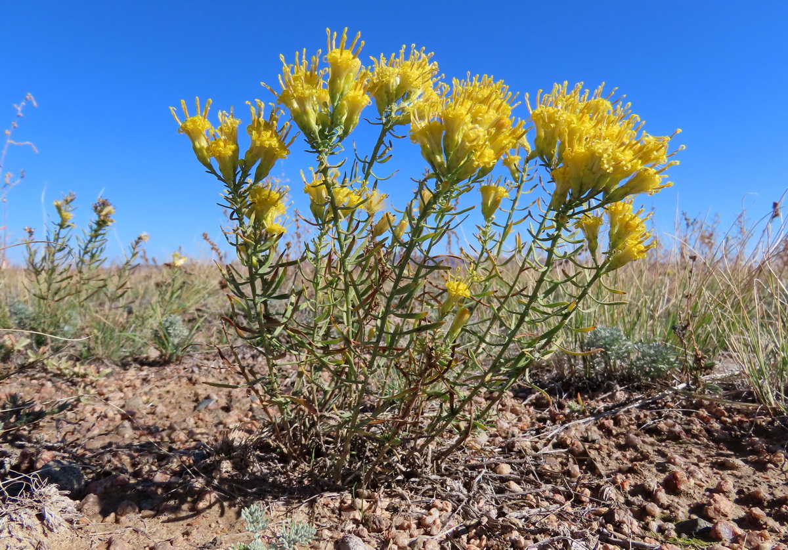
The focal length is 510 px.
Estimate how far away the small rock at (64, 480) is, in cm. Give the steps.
Endpoints: (41, 467), (84, 490)
Actual size ~ 2.5 cm
Apparent size = sqrt((84 - 41)**2 + (490 - 467)**2) = 49 px
Distance = focal length * actual size / apparent size = 510 * 2.5 / 49 = 26.0 cm
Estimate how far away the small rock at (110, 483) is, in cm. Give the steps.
Endpoints: (86, 492), (127, 477)
Actual size ~ 2.3 cm
Apparent size = sqrt((127 - 86)**2 + (492 - 477)**2) = 44 px
Distance = focal length * actual size / apparent size = 510 * 2.3 / 44 = 26.7 cm
